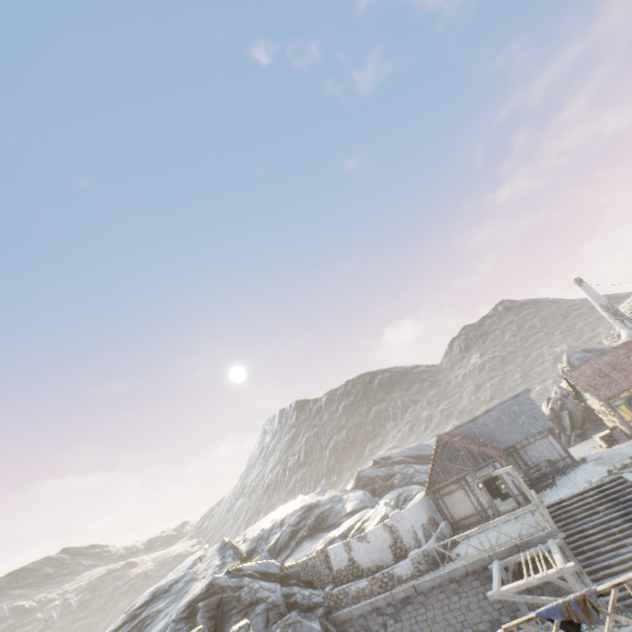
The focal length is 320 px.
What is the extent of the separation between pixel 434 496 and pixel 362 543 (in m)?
6.59

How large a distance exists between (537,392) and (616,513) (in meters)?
62.8

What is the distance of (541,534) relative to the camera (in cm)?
1552

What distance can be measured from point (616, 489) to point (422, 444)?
95.6 feet

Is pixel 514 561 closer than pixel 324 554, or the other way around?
pixel 514 561

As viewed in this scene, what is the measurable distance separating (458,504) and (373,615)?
898cm

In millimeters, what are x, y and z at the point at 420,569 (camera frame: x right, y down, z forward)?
(5847, 14215, 17734)

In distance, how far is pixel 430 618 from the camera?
16766 mm

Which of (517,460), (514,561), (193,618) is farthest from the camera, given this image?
(517,460)

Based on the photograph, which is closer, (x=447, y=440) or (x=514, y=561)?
(x=514, y=561)

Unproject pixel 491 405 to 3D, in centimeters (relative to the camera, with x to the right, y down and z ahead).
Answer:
(4337, 2211, 7819)

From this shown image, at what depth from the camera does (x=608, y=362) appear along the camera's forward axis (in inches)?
1021

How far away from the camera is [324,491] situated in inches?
1524

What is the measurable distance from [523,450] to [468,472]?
690 cm

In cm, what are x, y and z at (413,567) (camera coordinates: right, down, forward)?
(551, 1424, 1791)

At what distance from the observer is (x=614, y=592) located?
25.0ft

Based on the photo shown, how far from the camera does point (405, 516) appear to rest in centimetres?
2027

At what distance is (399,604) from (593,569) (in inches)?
389

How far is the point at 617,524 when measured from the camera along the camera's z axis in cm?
1596

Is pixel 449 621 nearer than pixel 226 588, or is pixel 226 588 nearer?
pixel 449 621

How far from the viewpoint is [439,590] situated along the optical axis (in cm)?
1700

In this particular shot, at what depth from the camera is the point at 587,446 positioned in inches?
1083

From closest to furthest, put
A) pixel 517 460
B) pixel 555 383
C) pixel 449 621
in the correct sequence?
pixel 449 621
pixel 517 460
pixel 555 383
